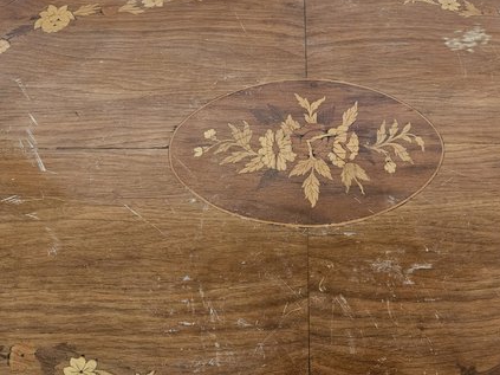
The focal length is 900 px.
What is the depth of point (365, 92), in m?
1.224
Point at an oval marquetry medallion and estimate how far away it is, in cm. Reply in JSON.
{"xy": [305, 152], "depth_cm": 116.7}
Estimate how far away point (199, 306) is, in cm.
104.4
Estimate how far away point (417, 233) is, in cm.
110.4
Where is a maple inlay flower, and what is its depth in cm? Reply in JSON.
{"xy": [276, 149], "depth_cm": 116.7}
